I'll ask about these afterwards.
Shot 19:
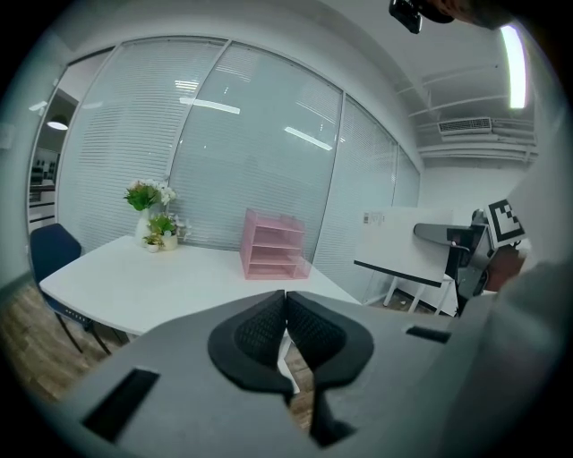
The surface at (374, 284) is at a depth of one hundred sixty-eight centimetres.
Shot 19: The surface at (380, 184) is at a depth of one hundred thirty-six centimetres.
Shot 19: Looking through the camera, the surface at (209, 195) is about seventy-four centimetres away.
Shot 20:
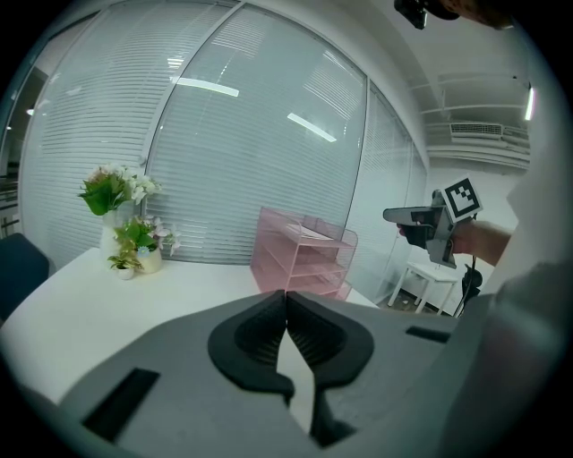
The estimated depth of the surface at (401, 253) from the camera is one hundred sixty-nine centimetres.
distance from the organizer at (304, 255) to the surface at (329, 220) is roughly forty-two centimetres
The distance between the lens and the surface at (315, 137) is sixty-five centimetres.
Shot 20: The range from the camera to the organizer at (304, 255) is forty-seven centimetres.
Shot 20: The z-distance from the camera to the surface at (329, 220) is eighty-two centimetres.
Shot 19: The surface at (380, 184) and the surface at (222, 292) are one hundred seventy-seven centimetres apart.
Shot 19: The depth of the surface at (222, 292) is forty-four centimetres.
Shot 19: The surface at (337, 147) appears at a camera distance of one hundred five centimetres.
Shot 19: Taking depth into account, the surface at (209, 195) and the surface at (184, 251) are thirty-six centimetres apart.
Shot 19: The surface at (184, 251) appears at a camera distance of sixty-three centimetres.
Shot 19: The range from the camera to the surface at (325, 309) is seven centimetres.
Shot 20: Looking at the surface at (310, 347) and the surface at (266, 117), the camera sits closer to the surface at (310, 347).
